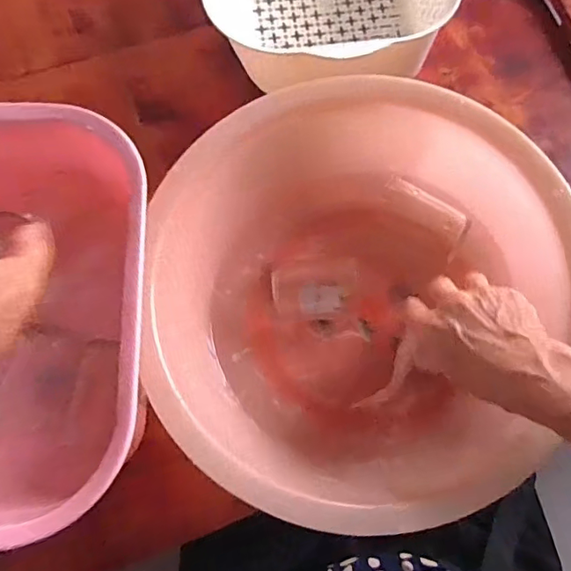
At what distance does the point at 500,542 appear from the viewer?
44.2 centimetres

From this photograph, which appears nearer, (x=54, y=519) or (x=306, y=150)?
(x=54, y=519)

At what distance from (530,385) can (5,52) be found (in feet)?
1.988

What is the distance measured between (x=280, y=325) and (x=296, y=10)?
345mm

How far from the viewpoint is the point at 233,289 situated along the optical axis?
0.475 metres

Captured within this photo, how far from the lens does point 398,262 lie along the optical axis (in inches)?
18.18

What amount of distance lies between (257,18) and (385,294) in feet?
1.067

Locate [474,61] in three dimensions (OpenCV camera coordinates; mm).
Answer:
(202, -236, 532)

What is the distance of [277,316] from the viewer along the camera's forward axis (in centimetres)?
45.9

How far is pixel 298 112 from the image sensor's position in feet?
1.373

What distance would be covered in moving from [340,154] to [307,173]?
0.033 metres

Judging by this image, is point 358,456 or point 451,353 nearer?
point 451,353

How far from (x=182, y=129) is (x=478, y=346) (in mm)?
373

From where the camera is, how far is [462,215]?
1.433 ft

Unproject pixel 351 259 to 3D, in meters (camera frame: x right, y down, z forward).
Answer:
(0.064, -0.022, 0.474)

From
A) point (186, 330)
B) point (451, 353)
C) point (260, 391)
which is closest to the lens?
point (451, 353)

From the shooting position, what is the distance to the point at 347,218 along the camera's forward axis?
468mm

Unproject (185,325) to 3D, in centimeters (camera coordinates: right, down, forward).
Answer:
(-7.1, 3.1, 40.8)

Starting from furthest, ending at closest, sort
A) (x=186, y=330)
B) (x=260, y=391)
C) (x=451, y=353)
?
(x=260, y=391), (x=186, y=330), (x=451, y=353)

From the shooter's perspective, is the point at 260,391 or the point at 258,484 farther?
the point at 260,391

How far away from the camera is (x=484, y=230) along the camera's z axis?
1.456 feet

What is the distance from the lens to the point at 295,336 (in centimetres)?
45.7

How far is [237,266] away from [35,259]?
172 mm
